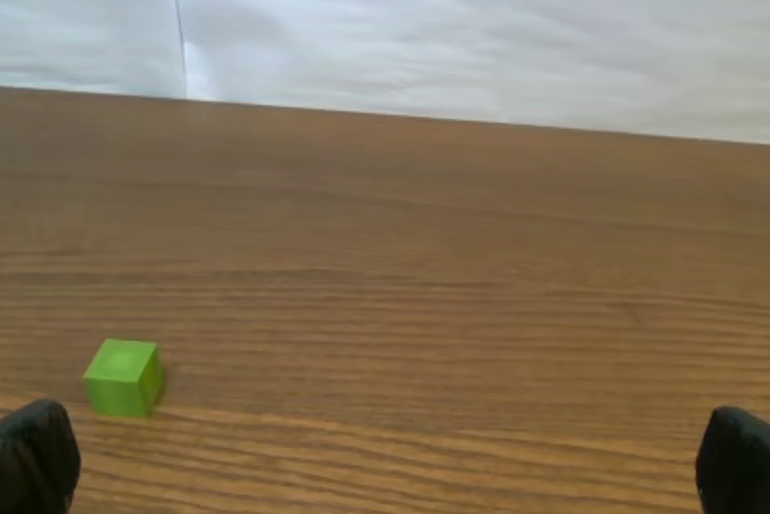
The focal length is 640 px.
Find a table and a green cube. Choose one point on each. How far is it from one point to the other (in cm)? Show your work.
Table: at (543, 277), depth ≈ 42.4 cm
Green cube: at (125, 376), depth ≈ 30.1 cm
Difference in the image plane ≈ 23.2 cm
Depth difference = 42.4 − 30.1 = 12.3 cm
Total distance = √(difference in the image plane² + depth difference²) = √(23.2² + 12.3²) = 26.3 cm
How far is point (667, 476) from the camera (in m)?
0.30
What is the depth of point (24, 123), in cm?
57.7
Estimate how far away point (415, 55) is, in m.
0.60
